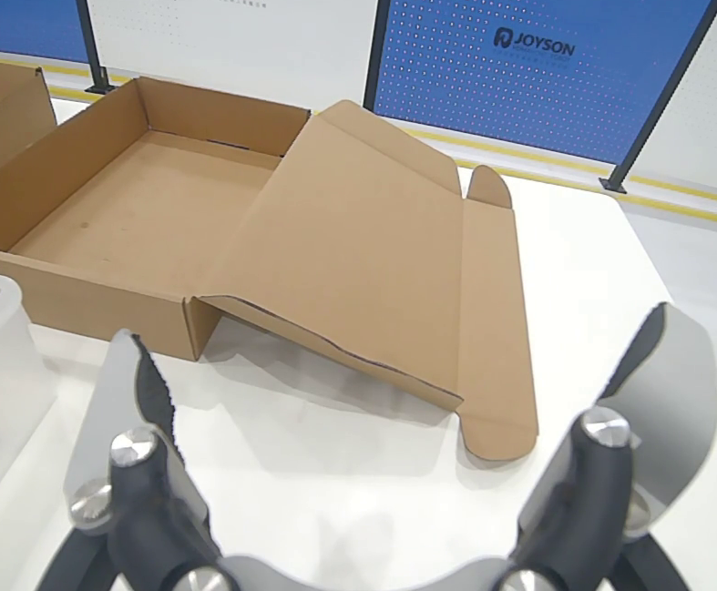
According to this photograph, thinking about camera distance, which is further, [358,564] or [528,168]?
[528,168]

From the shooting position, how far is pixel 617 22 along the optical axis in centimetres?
195.2

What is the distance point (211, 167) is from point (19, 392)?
1.087 feet

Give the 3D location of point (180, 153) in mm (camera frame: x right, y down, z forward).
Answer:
(-210, -169, 526)

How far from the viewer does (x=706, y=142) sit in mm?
2231

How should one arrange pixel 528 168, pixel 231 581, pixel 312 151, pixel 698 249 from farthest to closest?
pixel 528 168, pixel 698 249, pixel 312 151, pixel 231 581

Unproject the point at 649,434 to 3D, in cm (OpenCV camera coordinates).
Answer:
(5.7, 2.7, 8.1)

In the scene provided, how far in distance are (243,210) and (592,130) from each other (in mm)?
2459

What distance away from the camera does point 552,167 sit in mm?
2462

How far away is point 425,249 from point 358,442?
0.198 meters

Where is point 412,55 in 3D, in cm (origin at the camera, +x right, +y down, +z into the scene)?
(27.5, -120.4, 219.0)

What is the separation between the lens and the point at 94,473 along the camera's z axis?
8.2 centimetres

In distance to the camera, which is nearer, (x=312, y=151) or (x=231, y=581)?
(x=231, y=581)

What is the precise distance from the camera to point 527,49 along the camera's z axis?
209.5cm

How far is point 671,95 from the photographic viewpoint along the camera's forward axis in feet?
6.934

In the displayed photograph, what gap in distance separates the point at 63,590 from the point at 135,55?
287.3 cm

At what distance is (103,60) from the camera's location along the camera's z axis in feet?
7.807

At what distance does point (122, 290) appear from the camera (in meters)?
0.288

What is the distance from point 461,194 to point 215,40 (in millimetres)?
2241

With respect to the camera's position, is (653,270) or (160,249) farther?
(653,270)

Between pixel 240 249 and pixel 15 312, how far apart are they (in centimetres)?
14.1

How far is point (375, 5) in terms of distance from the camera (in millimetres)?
2062

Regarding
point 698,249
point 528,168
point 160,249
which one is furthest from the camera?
point 528,168
